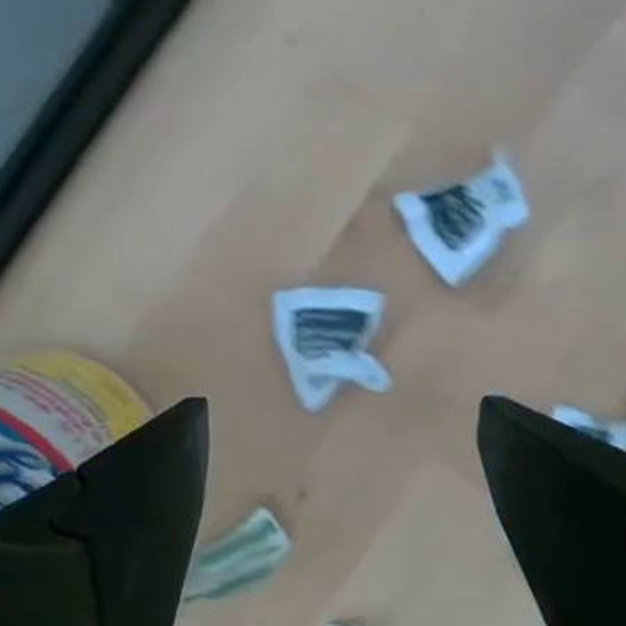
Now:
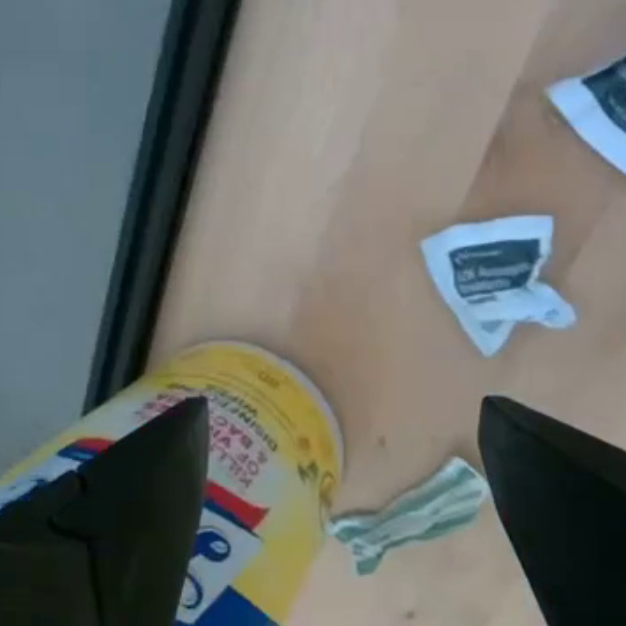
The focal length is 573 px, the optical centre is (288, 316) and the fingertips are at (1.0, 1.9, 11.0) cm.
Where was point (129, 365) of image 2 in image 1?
out of view
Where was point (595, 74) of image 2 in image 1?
[428, 195]
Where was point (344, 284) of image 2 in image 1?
[188, 318]
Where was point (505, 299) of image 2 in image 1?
[335, 358]
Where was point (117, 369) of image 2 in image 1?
out of view
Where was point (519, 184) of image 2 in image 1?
[361, 265]
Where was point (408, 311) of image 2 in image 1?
[246, 356]
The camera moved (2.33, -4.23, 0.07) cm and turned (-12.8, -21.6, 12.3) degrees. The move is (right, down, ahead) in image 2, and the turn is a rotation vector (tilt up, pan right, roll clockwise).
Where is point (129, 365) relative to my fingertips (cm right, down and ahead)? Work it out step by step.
Same point in image 1: out of view, so can't triangulate
Estimated depth ≈ 27.9 cm
Right of the camera = (x - centre x) × depth / focal length = (129 - 288) × 27.9 / 573 = -7.7 cm
Down from the camera = (y - centre y) × depth / focal length = (365 - 316) × 27.9 / 573 = 2.4 cm
Offset = (right, down, depth) - fingertips = (-7.7, 2.4, 27.9) - (1.0, 1.9, 11.0) = (-8.7, 0.5, 16.9) cm
Between the fingers? no
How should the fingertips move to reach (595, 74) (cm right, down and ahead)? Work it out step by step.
Same point in image 1: (428, 195)
Lens distortion: small
Corrected for the turn = (428, 195) rotated by (12.8, 21.6, -12.3) degrees = (664, -51)
Parallax in y = -51 - 74 = -125 px
Pixels from centre = -51 - 316 = -367 px
Depth = (focal length × move down - pixels from centre × move ahead) / parallax = (573 × (-4.23) - (-367) × 0.07) / (-125) = (-2423.79 - (-25.69)) / (-125) = -2398.1 / (-125) = 19.2 cm
Right of the camera = (x - centre x) × depth / focal length = (595 - 288) × 19.2 / 573 = 10.3 cm
Down from the camera = (y - centre y) × depth / focal length = (74 - 316) × 19.2 / 573 = -8.1 cm
Offset = (right, down, depth) - fingertips = (10.3, -8.1, 19.2) - (1.0, 1.9, 11.0) = (9.3, -10.0, 8.2) cm
Between the fingers? no
